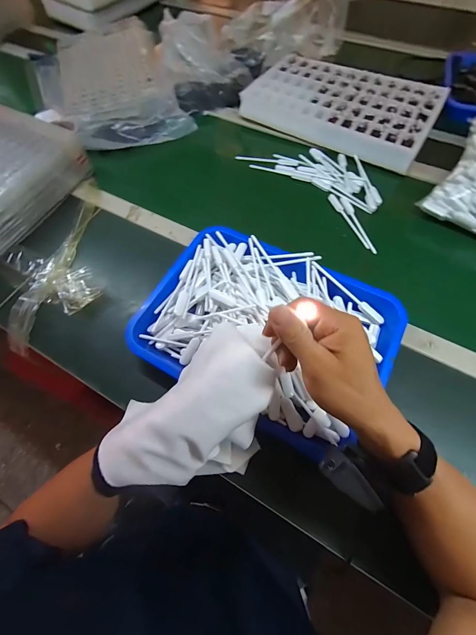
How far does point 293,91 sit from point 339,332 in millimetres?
701

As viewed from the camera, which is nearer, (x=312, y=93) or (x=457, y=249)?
(x=457, y=249)

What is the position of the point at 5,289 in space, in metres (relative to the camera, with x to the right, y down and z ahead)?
(-0.422, -0.051, 0.500)

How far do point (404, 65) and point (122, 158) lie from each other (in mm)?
838

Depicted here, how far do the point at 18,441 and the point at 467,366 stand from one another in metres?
1.408

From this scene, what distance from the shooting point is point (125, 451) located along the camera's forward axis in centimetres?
27.8

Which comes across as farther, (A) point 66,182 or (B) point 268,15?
(B) point 268,15

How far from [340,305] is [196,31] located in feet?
2.442

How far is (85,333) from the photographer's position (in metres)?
0.473

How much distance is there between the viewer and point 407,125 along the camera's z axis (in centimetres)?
58.6

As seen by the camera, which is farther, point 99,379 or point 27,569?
point 99,379

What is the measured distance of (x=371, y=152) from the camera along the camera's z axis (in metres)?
0.598

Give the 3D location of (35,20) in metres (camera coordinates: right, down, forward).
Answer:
(-0.752, -1.104, 1.024)

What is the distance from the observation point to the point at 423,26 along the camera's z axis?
141.2 centimetres

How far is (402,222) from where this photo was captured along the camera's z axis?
57.6 cm

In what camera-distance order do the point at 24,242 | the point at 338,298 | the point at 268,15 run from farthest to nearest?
the point at 268,15, the point at 24,242, the point at 338,298

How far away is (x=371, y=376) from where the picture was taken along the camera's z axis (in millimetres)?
229

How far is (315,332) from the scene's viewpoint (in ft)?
0.804

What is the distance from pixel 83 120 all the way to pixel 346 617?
111.7 centimetres

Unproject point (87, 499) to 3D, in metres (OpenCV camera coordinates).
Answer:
(-0.177, 0.213, 0.323)

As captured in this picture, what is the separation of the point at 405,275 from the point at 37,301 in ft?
2.414

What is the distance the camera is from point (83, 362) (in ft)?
1.528

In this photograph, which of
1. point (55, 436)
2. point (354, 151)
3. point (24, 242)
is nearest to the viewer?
point (24, 242)
